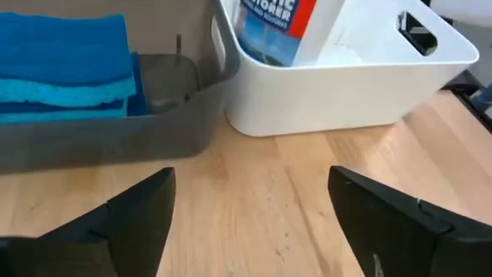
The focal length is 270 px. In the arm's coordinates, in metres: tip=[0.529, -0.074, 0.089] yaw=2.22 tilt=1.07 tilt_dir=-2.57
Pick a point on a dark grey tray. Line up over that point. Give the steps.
Dark grey tray: pixel (167, 2)
Spot straight below the gripper: (221, 247)
Gap right in the image ≈ -0.059 m
Gap up in the image ≈ 0.183 m
Image right, in the arm's axes = (cos(yaw), sin(yaw)) = (cos(2.22), sin(2.22)) = (-0.605, 0.797)
Image up, in the arm's axes = (-sin(yaw), cos(yaw)) = (-0.797, -0.605)
Move = gap right × image right + gap up × image up = -0.059 × (-0.605, 0.797) + 0.183 × (-0.797, -0.605) = (-0.110, -0.158) m
Target = tip + move = (0.529, -0.074) + (-0.110, -0.158) = (0.419, -0.232) m
Length of the move = √((-0.110)² + (-0.158)²) = 0.193 m
Lined up already (within 0.02 m)? 0.193 ≥ 0.02, so no
